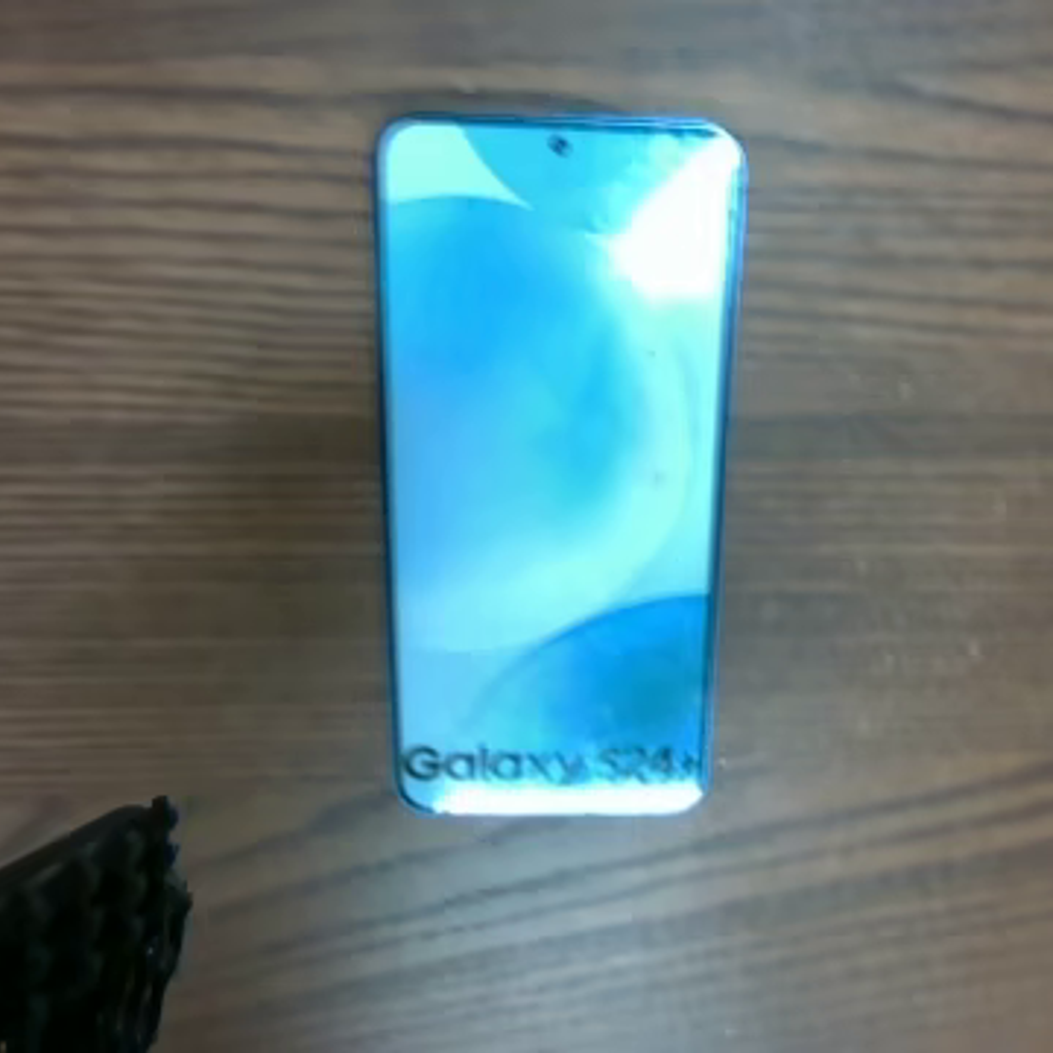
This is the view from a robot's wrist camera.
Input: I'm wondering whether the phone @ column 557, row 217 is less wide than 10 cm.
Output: Yep
